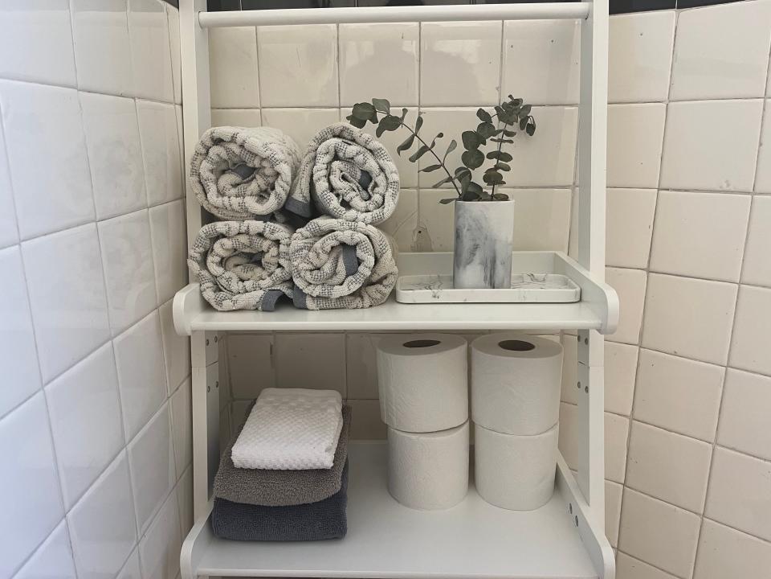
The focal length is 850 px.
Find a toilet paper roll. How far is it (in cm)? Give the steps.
Location: (516, 383)
Edge pixels: (508, 333), (523, 433)
Apparent size = √((523 - 508)² + (433 - 333)²) = 101 px
Real size ≈ 12.1 cm
Depth = focal length × real size / apparent size = 850 × 12.1 / 101 = 101.8 cm
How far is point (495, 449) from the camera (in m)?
1.04
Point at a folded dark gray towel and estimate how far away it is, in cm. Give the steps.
Location: (283, 519)
Edge pixels: (211, 525), (344, 514)
Apparent size = √((344 - 211)² + (525 - 514)²) = 133 px
Real size ≈ 15.4 cm
Depth = focal length × real size / apparent size = 850 × 15.4 / 133 = 98.4 cm
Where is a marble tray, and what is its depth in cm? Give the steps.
Location: (513, 294)
Edge pixels: (396, 291), (579, 289)
Apparent size = √((579 - 396)² + (291 - 289)²) = 183 px
Real size ≈ 21.0 cm
Depth = focal length × real size / apparent size = 850 × 21.0 / 183 = 97.5 cm
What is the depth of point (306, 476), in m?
0.97
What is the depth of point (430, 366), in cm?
101.1
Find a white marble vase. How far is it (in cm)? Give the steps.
Location: (483, 244)
Edge pixels: (479, 288), (487, 201)
Apparent size = √((487 - 479)² + (288 - 201)²) = 87 px
Real size ≈ 9.9 cm
Depth = focal length × real size / apparent size = 850 × 9.9 / 87 = 96.7 cm
